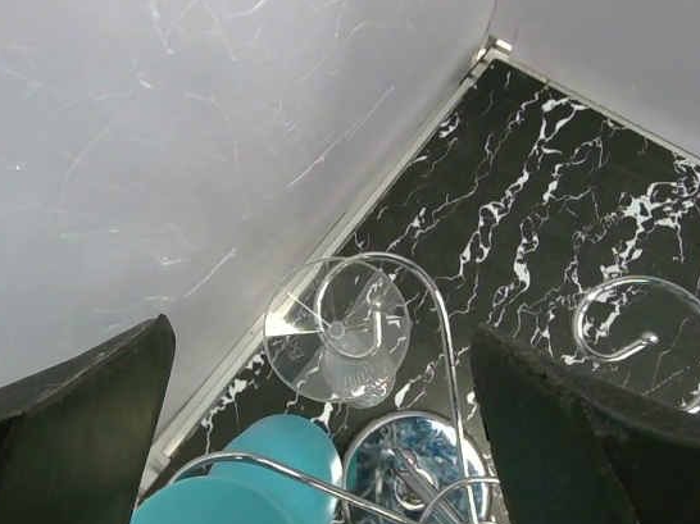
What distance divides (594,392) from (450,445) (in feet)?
1.374

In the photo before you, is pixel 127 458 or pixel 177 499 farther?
pixel 177 499

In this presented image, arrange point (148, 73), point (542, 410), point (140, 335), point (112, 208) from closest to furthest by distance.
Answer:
point (542, 410), point (140, 335), point (148, 73), point (112, 208)

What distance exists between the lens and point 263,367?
53.1cm

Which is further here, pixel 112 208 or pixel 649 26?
pixel 649 26

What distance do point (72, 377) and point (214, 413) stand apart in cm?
45.2

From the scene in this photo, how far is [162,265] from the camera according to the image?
34.8 cm

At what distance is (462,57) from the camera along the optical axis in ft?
2.099

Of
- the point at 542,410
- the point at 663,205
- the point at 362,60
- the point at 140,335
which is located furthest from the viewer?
the point at 663,205

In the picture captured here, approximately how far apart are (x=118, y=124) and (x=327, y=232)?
0.355 m

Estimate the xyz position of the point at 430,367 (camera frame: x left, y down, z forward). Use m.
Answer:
(-0.083, 0.109, 0.525)

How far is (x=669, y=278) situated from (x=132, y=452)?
23.03 inches

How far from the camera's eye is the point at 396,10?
413 mm

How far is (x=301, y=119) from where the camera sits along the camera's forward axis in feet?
1.277

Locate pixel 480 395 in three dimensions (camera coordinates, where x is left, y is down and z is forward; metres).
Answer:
(-0.036, 0.037, 0.140)

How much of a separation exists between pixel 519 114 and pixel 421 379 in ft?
1.132

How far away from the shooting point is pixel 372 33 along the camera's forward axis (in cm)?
40.3

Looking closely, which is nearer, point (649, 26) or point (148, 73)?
point (148, 73)

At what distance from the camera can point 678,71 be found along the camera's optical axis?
0.550 metres

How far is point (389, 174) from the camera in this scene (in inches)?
23.73

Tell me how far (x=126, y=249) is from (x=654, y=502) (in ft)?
0.980

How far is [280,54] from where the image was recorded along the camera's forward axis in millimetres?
316

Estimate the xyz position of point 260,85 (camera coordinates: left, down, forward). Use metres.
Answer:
(0.057, -0.113, 0.318)
